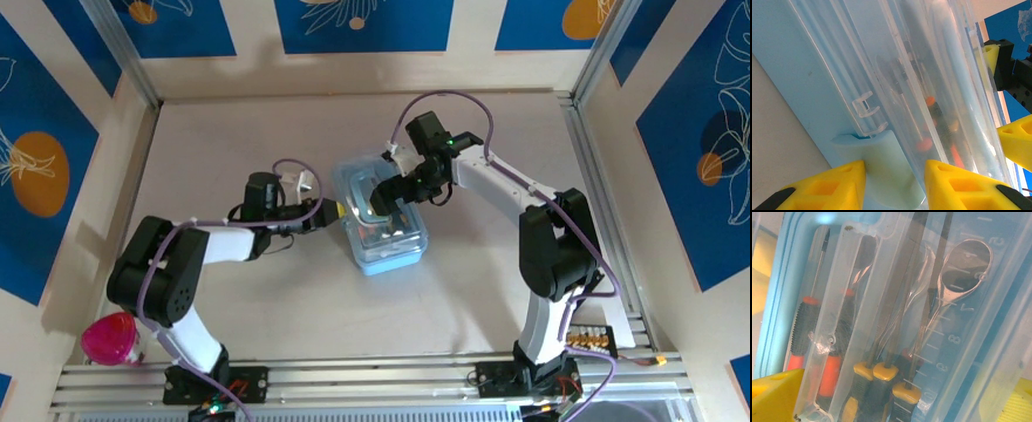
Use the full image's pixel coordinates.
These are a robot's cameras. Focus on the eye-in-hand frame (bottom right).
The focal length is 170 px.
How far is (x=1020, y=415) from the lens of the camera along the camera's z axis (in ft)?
0.209

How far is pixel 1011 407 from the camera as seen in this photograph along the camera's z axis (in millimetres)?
67

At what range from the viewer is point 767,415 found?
2.50 inches

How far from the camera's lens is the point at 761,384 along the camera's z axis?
0.073 metres

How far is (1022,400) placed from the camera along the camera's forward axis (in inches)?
2.47

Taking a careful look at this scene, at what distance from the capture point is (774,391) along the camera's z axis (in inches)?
2.67
